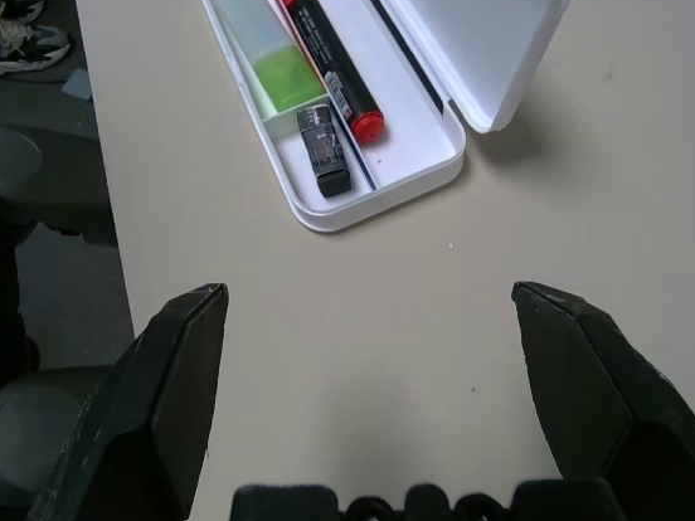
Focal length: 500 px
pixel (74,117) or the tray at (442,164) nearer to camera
the tray at (442,164)
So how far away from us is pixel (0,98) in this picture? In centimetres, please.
126.9 centimetres
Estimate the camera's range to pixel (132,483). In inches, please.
3.0 inches
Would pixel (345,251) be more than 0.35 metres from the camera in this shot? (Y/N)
N
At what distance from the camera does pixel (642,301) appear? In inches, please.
8.1 inches
